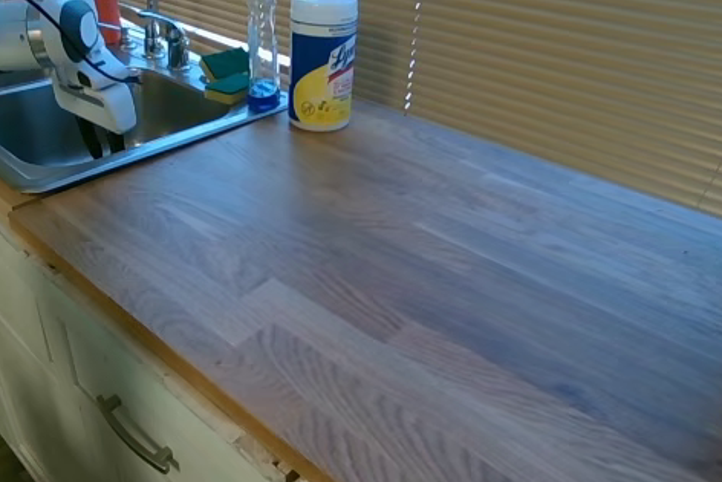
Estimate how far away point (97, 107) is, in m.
0.981
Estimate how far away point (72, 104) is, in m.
1.042
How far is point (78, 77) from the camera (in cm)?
93.8
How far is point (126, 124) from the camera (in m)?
0.967
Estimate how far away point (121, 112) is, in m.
0.955
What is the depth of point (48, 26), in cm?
81.9
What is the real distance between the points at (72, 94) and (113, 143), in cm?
10.8
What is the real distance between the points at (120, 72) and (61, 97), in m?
0.176
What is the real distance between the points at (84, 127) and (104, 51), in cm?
16.1
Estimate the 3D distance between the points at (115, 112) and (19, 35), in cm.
17.9
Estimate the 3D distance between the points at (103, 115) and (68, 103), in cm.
11.6
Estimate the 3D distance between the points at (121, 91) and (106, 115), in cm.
5.0
